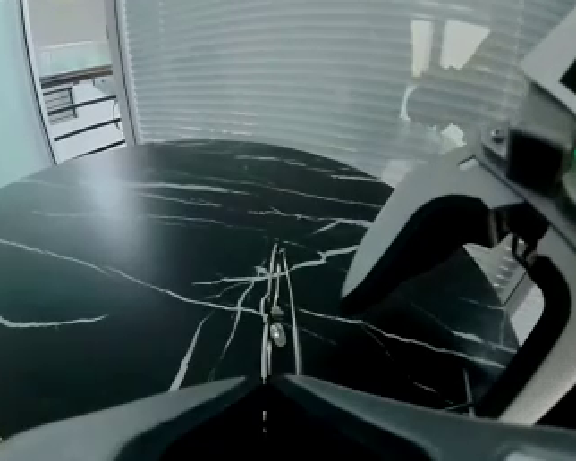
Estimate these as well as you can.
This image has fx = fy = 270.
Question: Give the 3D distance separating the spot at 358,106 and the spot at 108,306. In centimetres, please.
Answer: They're about 52.2 cm apart.

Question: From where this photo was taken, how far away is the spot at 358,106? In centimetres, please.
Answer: The depth is 50.1 cm.

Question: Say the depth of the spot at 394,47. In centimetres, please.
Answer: Approximately 42.2 cm.

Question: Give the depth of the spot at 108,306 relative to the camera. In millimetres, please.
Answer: 181 mm.

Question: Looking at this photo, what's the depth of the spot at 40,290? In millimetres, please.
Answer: Maybe 183 mm.

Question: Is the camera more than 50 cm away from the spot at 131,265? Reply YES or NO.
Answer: NO

